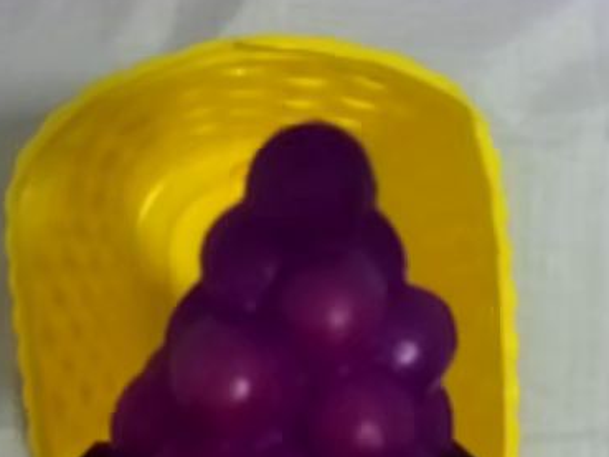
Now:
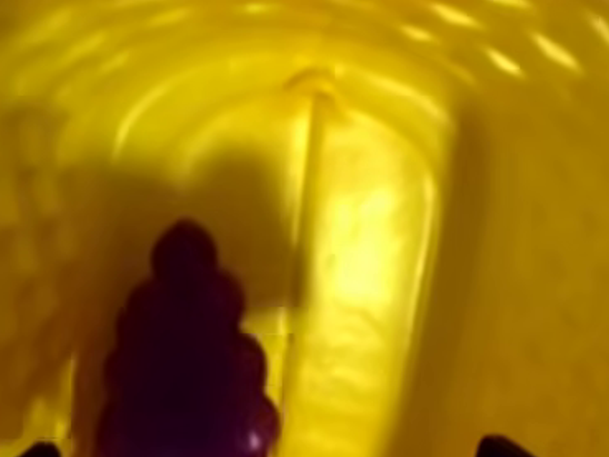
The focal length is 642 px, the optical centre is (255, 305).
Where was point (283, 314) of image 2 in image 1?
hidden
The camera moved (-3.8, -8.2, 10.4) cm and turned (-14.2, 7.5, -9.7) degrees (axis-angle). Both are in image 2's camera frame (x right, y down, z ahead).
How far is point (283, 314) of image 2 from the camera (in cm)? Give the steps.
Match in image 1: hidden, so can't triangulate
Depth by eye ≈ 22.3 cm
